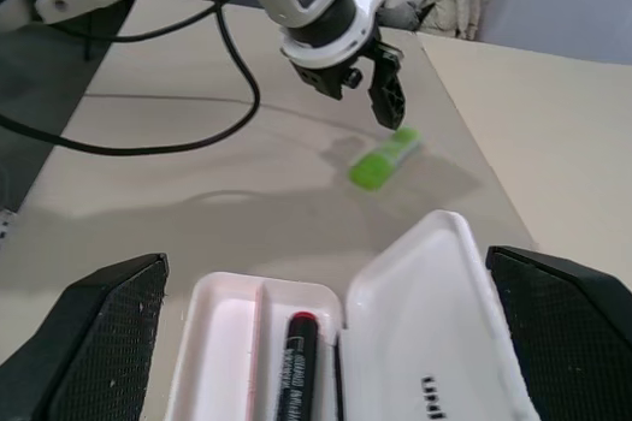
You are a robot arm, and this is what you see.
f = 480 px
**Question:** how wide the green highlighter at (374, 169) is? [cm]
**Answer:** I'd say 2.6 cm.

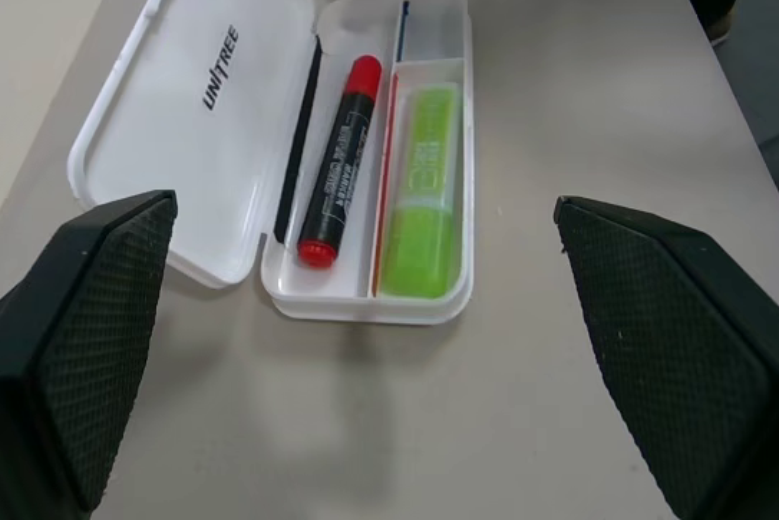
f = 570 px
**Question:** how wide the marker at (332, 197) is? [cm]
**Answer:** I'd say 1.5 cm.

